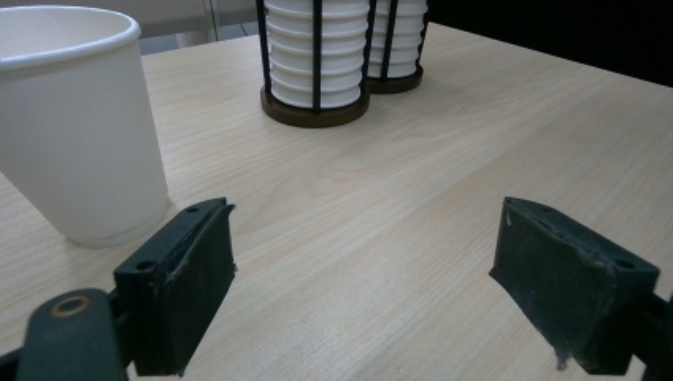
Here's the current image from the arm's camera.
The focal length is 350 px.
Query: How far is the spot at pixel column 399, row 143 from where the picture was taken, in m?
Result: Its depth is about 0.290 m.
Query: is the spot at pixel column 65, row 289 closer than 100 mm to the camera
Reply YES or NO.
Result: NO
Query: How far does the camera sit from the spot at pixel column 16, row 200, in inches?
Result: 8.6 in.
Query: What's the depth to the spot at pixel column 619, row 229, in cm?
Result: The camera is 21.8 cm from the spot at pixel column 619, row 229.
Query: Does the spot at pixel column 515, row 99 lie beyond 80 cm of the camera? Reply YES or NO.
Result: NO
